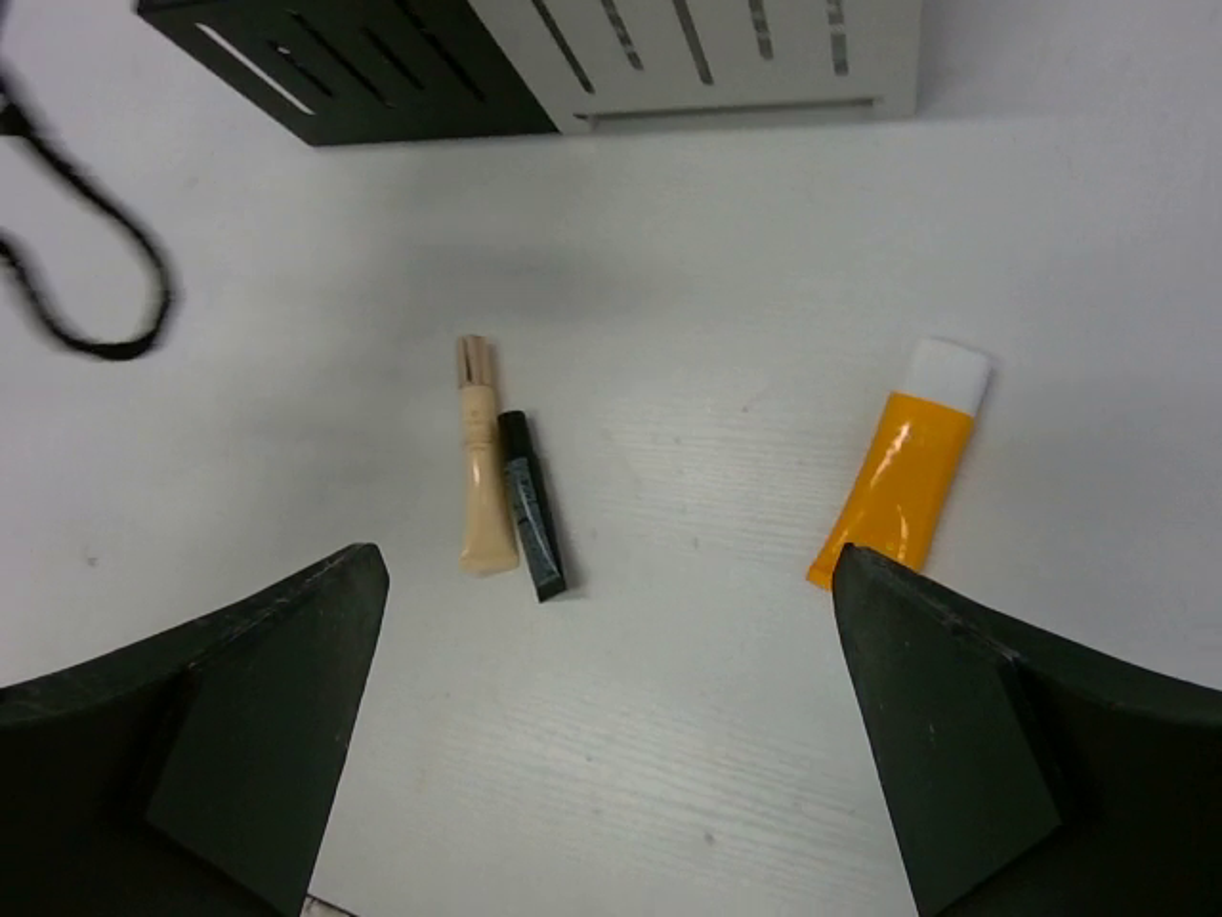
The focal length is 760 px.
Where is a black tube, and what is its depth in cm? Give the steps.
Location: (524, 478)
Edge pixels: (509, 414), (551, 596)
Size in pixels = sqrt((551 - 509)^2 + (596 - 414)^2) = 187 px
Physical size: about 9.5 cm
Distance from the camera = focal length * physical size / size in pixels = 760 * 9.5 / 187 = 38.6 cm
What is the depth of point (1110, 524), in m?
0.298
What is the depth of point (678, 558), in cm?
35.8
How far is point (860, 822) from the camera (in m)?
0.311
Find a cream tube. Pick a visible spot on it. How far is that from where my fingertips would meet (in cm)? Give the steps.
Where the fingertips would meet: at (604, 561), depth: about 14.9 cm
Cream tube: at (489, 545), depth: about 38.4 cm
Ahead = object depth - fingertip depth = 38.4 - 14.9 = 23.5 cm
Right of the fingertips: about -5.8 cm
Down from the fingertips: about 2.5 cm
Distance = sqrt(ahead^2 + right^2 + down^2) = sqrt(23.5^2 + (-5.8)^2 + 2.5^2) = 24.3 cm
